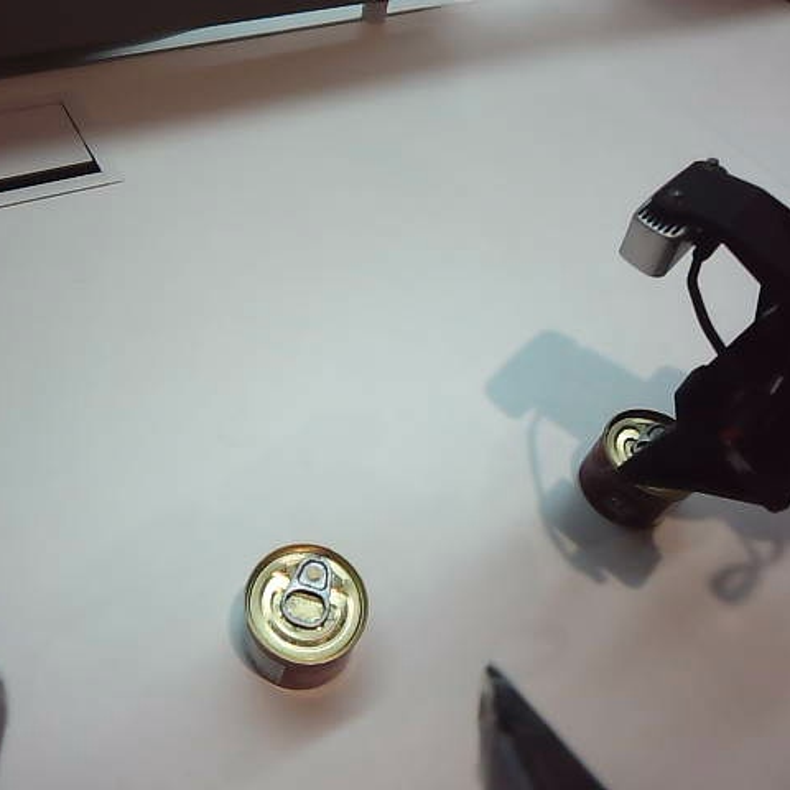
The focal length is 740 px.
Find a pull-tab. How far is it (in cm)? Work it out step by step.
Position in the image: (305, 599)
Endpoints: (302, 627), (309, 557)
Apparent size = sqrt((309 - 302)^2 + (627 - 557)^2) = 70 px
Physical size: about 3.1 cm
Depth = focal length * physical size / apparent size = 740 * 3.1 / 70 = 32.8 cm
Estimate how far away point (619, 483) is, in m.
0.394
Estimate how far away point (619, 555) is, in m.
0.403
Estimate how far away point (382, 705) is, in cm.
34.3
